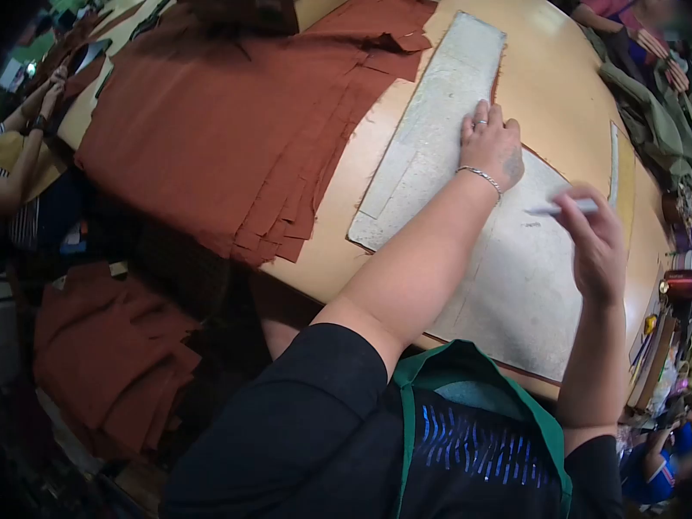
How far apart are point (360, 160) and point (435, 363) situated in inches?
9.59

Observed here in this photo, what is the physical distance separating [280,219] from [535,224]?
0.32 m

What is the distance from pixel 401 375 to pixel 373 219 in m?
0.16

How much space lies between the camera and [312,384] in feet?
0.51

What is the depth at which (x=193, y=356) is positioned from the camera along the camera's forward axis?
44.7cm

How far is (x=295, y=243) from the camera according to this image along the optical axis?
287mm

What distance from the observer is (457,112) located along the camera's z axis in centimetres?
28.3

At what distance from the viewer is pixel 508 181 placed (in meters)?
0.23

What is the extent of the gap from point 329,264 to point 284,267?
5.1 cm

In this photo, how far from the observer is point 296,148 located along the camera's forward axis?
0.925ft

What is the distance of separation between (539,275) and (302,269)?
0.980ft

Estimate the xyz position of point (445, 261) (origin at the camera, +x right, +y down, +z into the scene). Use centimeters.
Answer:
(8.7, 0.2, 22.3)

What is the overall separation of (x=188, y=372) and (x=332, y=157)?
0.45 metres

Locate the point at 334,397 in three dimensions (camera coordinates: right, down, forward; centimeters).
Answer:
(-0.8, 8.7, 15.2)

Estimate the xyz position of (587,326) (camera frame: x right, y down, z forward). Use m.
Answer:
(0.227, 0.062, 0.168)

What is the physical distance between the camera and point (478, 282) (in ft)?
0.92

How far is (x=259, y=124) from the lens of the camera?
0.28 m

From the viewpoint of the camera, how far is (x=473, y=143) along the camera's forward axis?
25.7cm
